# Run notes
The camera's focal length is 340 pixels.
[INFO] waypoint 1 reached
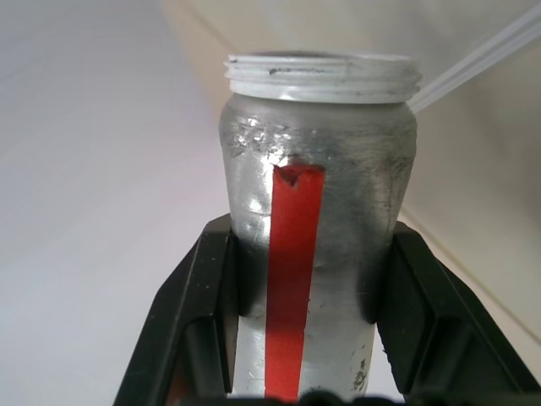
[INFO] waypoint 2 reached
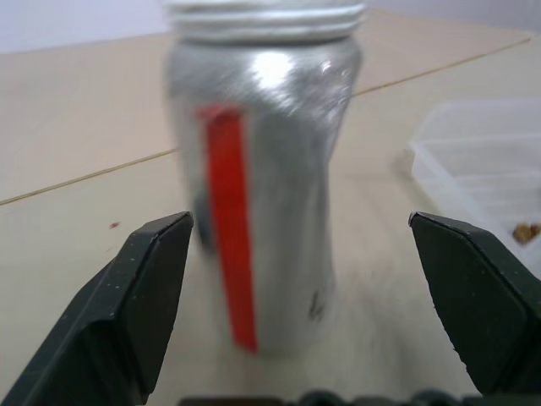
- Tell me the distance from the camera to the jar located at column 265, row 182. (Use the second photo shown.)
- About 0.078 m
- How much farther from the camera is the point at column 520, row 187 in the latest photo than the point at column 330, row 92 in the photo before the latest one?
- 0.152 m
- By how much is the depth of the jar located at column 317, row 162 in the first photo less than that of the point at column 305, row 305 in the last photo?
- 0.056 m
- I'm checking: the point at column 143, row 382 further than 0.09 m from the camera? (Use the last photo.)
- Nope
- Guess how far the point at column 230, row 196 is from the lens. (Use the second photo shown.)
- About 0.079 m
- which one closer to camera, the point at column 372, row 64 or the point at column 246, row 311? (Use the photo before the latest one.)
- The point at column 372, row 64
